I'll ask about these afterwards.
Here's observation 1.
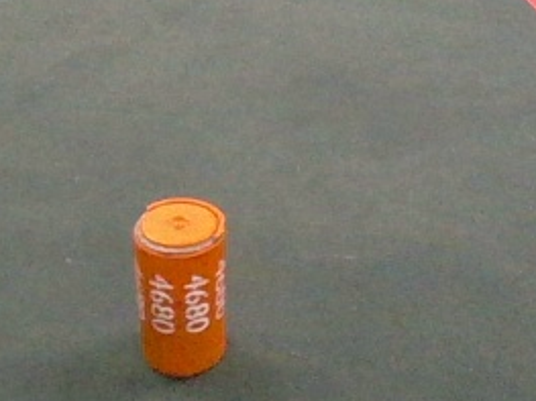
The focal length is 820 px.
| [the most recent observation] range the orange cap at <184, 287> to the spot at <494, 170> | 329 mm |
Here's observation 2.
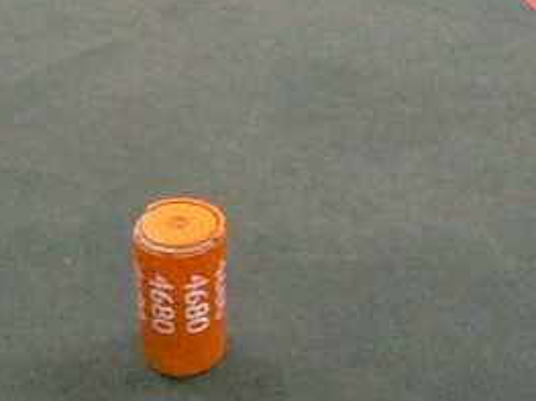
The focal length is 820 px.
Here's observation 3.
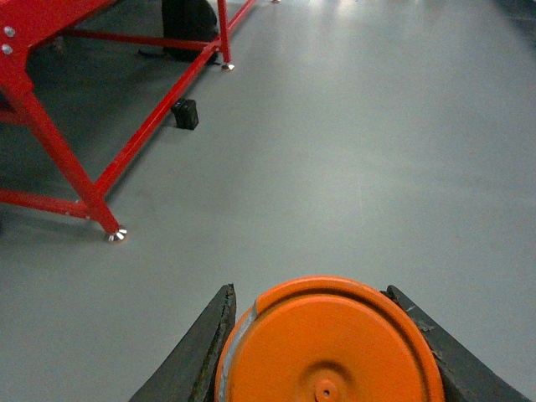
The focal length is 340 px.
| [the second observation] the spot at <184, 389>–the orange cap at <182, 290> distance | 56 mm |
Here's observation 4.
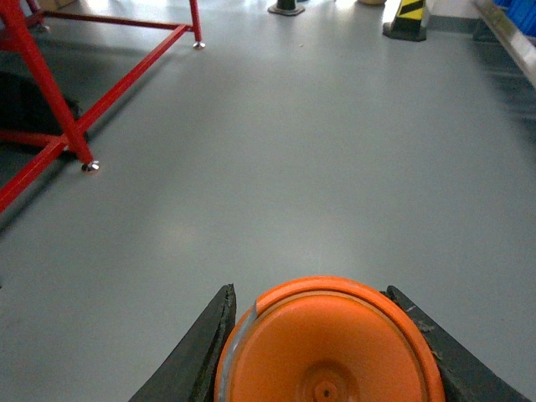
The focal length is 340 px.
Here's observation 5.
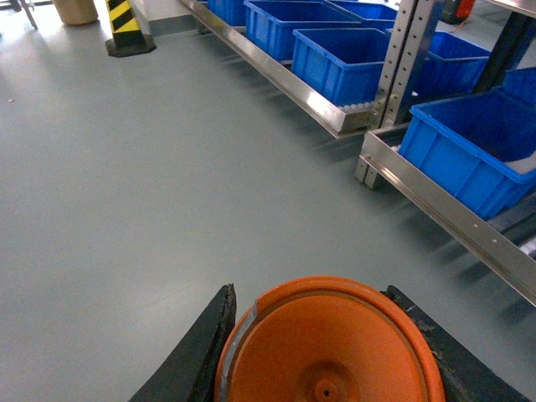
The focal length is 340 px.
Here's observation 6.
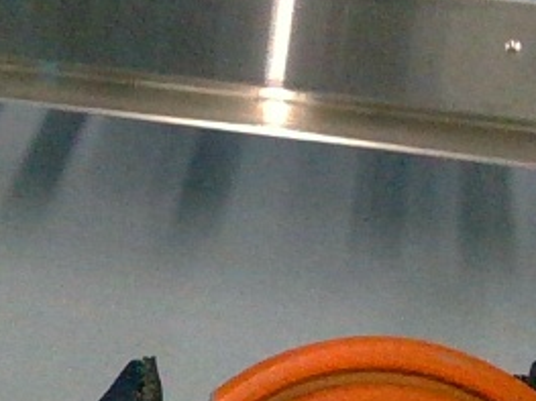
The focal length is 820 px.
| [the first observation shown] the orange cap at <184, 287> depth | 379 mm |
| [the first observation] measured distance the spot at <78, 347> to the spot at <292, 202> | 199 mm |
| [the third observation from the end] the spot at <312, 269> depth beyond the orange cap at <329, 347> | 1148 mm |
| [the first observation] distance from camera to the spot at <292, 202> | 568 mm |
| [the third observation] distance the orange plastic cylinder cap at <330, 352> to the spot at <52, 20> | 1067 mm |
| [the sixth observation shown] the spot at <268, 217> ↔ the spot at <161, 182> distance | 114 mm |
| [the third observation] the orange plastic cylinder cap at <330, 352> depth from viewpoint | 67 mm |
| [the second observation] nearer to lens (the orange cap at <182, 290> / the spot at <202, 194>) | the orange cap at <182, 290> |
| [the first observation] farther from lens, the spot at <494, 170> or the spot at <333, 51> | the spot at <333, 51> |
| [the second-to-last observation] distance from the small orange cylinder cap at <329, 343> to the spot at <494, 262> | 1015 mm |
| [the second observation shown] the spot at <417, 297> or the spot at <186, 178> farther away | the spot at <186, 178> |
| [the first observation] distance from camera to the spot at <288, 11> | 967 mm |
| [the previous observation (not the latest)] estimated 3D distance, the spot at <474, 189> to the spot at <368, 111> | 515 mm |
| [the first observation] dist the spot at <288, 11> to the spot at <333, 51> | 145 mm |
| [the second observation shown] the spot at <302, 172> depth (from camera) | 611 mm |
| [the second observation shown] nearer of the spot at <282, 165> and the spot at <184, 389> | the spot at <184, 389> |
